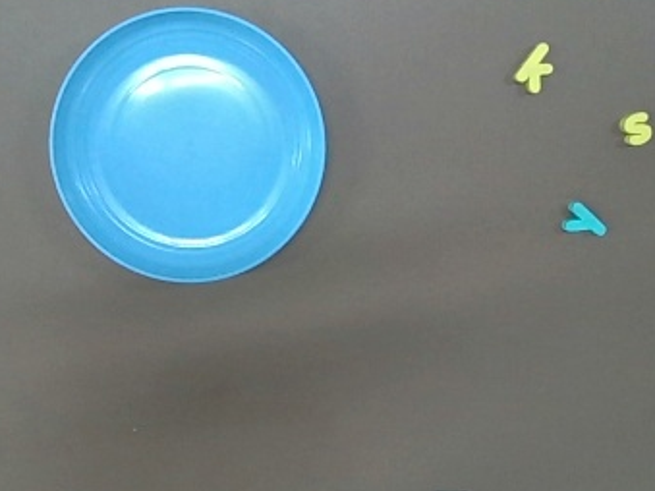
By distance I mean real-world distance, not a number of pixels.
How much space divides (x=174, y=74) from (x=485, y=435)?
0.38m

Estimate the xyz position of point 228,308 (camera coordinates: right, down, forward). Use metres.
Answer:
(-0.078, 0.049, 0.581)

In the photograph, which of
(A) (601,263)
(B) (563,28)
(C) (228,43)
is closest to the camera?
(C) (228,43)

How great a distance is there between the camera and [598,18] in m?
0.57

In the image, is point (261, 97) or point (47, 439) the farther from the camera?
point (47, 439)

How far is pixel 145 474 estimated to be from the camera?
1.966 ft

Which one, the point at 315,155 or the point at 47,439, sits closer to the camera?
the point at 315,155

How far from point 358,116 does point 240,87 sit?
91 mm

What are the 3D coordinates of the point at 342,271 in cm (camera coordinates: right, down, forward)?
(1.1, 2.0, 58.7)

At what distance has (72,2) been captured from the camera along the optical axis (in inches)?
20.65

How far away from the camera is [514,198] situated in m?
0.59

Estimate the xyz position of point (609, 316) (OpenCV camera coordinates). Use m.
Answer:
(0.224, 0.056, 0.620)

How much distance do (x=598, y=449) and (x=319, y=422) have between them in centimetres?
23.3

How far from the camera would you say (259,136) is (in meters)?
0.55

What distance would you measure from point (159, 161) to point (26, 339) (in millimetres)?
176

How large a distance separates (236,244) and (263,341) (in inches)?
3.28

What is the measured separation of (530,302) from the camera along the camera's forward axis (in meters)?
0.61

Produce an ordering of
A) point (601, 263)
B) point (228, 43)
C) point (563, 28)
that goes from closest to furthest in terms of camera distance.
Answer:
point (228, 43) → point (563, 28) → point (601, 263)

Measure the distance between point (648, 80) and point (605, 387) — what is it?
0.808ft

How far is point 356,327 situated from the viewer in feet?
1.96

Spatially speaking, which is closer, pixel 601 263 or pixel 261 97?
pixel 261 97

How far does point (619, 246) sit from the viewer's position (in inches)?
24.02

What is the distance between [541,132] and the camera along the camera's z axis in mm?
585
